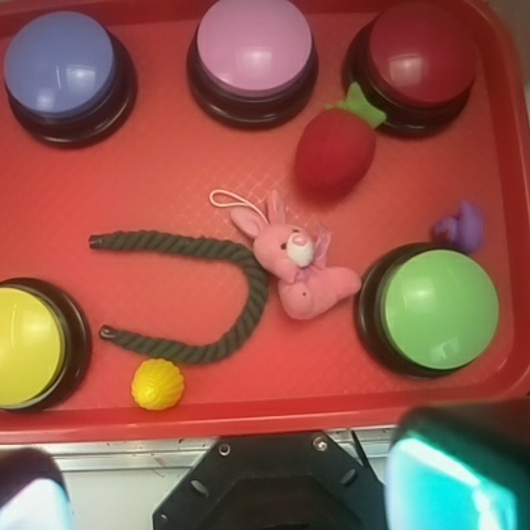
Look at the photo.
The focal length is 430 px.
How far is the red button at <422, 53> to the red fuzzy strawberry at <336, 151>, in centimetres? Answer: Best guess: 8.8 centimetres.
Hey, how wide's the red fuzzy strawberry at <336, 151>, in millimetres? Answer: Something like 43 millimetres.
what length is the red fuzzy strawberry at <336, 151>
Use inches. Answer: I'd say 2.7 inches.
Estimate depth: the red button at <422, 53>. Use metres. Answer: The red button at <422, 53> sits about 0.253 metres away.
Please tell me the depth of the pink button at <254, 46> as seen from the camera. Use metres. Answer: That's 0.251 metres.
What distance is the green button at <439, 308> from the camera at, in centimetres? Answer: Depth: 24.9 centimetres.
